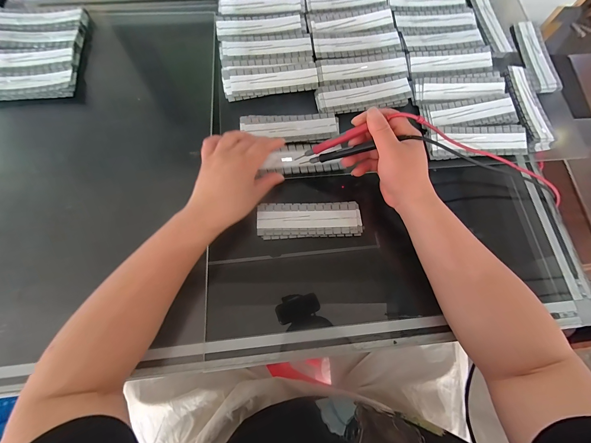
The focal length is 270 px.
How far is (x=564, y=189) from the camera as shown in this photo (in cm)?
49.2

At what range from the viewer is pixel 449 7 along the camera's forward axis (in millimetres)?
459

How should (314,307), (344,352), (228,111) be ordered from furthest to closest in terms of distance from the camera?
(314,307) → (228,111) → (344,352)

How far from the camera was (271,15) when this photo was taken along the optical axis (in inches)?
17.02

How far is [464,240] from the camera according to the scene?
28.0cm

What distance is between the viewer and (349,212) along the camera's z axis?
0.351 m

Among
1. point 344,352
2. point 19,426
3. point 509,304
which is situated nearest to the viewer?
point 19,426

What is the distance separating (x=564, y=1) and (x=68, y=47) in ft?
3.314

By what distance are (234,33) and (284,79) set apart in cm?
11.2

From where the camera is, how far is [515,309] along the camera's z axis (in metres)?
0.255

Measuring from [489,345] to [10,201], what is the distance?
0.576m

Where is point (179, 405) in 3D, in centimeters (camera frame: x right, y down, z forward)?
(-18.0, 28.5, 42.3)

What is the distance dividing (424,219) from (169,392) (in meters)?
0.465

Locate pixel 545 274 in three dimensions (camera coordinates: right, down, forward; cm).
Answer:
(33.9, 7.2, 37.1)

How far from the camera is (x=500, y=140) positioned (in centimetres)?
38.1

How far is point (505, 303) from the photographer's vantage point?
25.7cm

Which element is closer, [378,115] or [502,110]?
[378,115]

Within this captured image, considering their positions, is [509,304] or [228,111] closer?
[509,304]

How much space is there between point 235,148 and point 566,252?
438 mm

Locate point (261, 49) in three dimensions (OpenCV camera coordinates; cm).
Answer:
(-5.2, -26.0, 41.4)

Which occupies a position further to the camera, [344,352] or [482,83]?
[482,83]

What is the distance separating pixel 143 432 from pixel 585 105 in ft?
3.357

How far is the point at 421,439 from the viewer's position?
22.8cm
